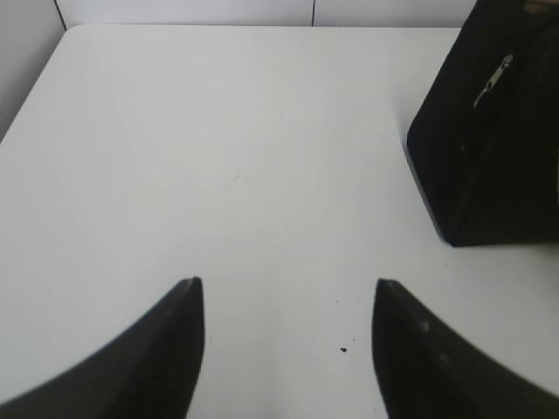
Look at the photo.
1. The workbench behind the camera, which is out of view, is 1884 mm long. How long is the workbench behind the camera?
The workbench behind the camera is 1884 mm long.
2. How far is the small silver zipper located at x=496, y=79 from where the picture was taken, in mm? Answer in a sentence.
The estimated depth of the small silver zipper located at x=496, y=79 from the camera is 341 millimeters.
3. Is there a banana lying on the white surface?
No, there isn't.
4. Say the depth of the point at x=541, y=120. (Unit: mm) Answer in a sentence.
Relative to the camera, the point at x=541, y=120 sits at a depth of 329 millimeters.
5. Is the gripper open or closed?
It's open.
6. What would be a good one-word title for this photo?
Tabletop
